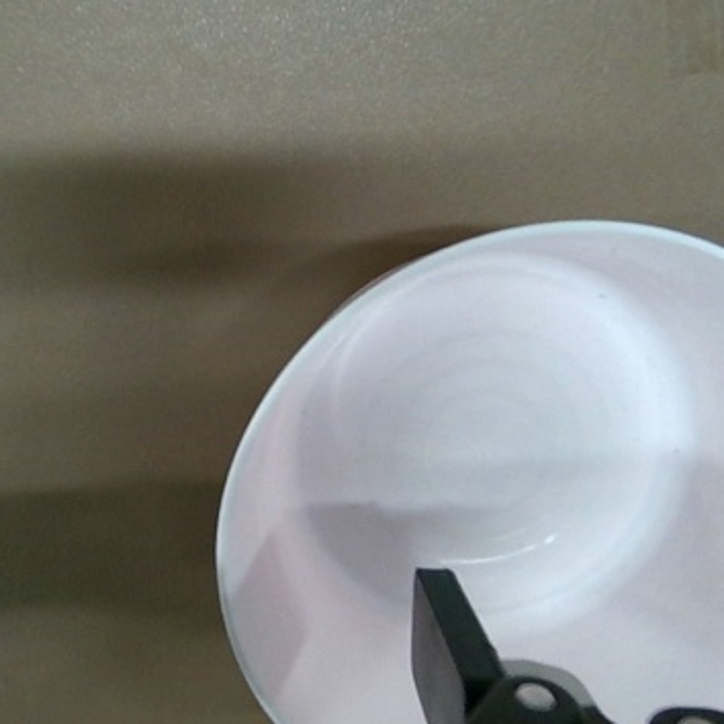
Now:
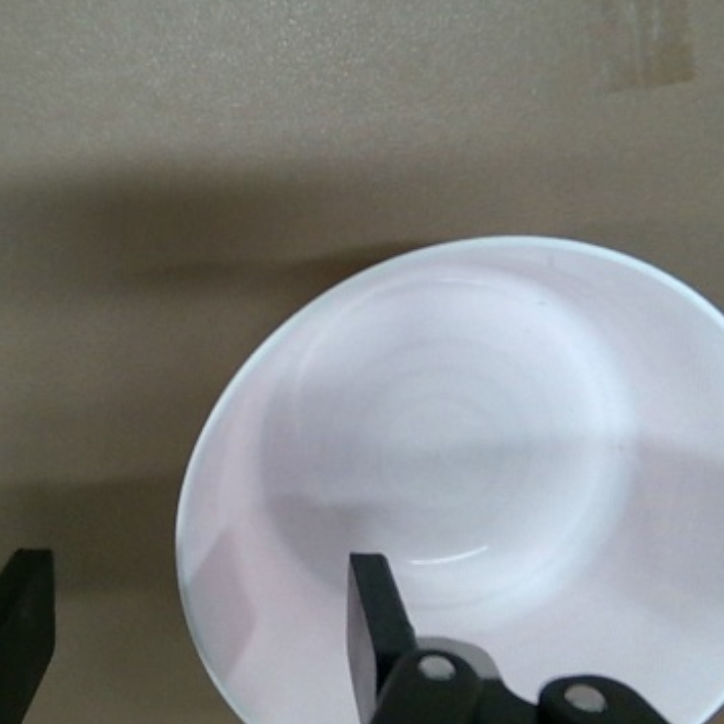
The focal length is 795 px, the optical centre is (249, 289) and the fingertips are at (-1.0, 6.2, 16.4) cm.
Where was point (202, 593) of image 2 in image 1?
[245, 607]
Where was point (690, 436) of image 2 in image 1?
out of view
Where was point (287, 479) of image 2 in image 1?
[326, 478]
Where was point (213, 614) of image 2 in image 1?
[258, 629]
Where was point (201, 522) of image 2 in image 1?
[242, 530]
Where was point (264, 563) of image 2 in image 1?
[307, 570]
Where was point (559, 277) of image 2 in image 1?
[624, 266]
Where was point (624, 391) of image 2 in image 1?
[686, 392]
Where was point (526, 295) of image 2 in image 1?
[586, 286]
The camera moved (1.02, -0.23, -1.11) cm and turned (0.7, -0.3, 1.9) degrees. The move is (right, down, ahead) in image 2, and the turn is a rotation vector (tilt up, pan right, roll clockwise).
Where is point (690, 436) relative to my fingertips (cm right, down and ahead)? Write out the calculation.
Match in image 1: out of view, so can't triangulate
Estimated depth ≈ 16.8 cm
Right of the camera = (x - centre x) * depth / focal length = (690 - 249) * 16.8 / 795 = 9.3 cm
Down from the camera = (y - centre y) * depth / focal length = (436 - 289) * 16.8 / 795 = 3.1 cm
From the fingertips = (right, down, depth) - fingertips = (9.3, 3.1, 16.8) - (-1.0, 6.2, 16.4) = (10.3, -3.1, 0.4) cm
Would the fingertips close on that exact spot? no
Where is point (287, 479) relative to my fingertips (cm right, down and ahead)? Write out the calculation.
Match in image 1: (326, 478)
Lens distortion: small
Corrected for the turn = (326, 478) rotated by (-0.7, 0.3, -1.9) degrees = (337, 486)
Shift in x = 337 - 287 = 50 px
Pixels from centre = 337 - 249 = 88 px
Depth = (focal length * move right - pixels from centre * move ahead) / shift = (795 * 1.02 - 88 * (-1.11)) / 50 = (810.9 - (-97.68)) / 50 = 908.58 / 50 = 18.2 cm
Right of the camera = (x - centre x) * depth / focal length = (287 - 249) * 18.2 / 795 = 0.9 cm
Down from the camera = (y - centre y) * depth / focal length = (479 - 289) * 18.2 / 795 = 4.3 cm
From the fingertips = (right, down, depth) - fingertips = (0.9, 4.3, 18.2) - (-1.0, 6.2, 16.4) = (1.9, -1.9, 1.8) cm
Would the fingertips close on that exact spot? no
